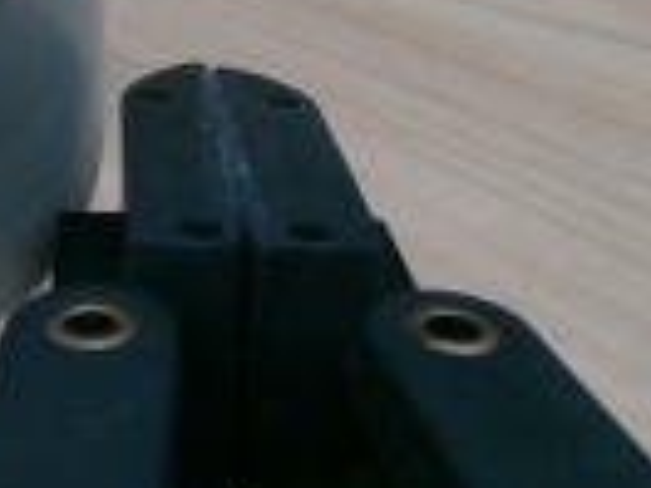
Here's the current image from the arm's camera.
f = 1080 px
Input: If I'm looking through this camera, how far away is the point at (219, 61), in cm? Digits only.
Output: 21.0
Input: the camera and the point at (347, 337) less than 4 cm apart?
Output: No.
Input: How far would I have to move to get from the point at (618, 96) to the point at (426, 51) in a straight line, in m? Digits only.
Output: 0.037
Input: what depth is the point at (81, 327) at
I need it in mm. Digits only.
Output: 75
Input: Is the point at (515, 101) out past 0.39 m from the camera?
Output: No.
